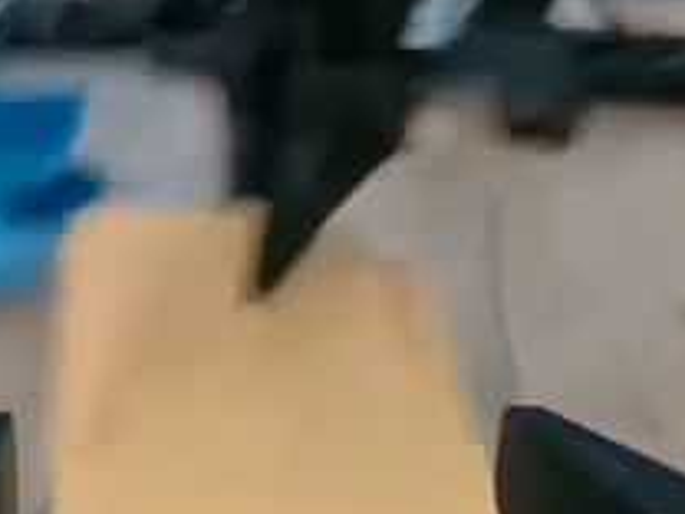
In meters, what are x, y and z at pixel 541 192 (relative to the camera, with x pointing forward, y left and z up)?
(0.671, -0.116, 0.039)

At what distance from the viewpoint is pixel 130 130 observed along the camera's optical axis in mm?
681

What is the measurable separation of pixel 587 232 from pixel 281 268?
1.022ft

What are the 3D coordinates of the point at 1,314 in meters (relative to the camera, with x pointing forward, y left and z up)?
(0.557, 0.184, -0.031)

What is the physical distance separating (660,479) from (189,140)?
604 millimetres

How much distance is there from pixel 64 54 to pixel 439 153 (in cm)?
29.2

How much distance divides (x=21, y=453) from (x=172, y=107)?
0.30 meters

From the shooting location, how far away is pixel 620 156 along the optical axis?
707mm

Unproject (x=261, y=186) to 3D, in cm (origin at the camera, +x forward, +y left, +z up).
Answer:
(37.4, 2.9, 2.5)

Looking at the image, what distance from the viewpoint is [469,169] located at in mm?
688

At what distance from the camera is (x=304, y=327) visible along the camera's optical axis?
0.38m

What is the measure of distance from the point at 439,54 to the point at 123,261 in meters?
0.12

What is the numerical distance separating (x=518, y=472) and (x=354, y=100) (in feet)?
0.87

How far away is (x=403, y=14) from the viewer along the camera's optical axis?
1.190 ft

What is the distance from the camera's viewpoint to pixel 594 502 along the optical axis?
9.1 centimetres

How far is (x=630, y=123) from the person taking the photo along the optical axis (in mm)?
741

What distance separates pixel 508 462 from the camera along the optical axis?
0.356 ft

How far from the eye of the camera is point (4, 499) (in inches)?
3.76
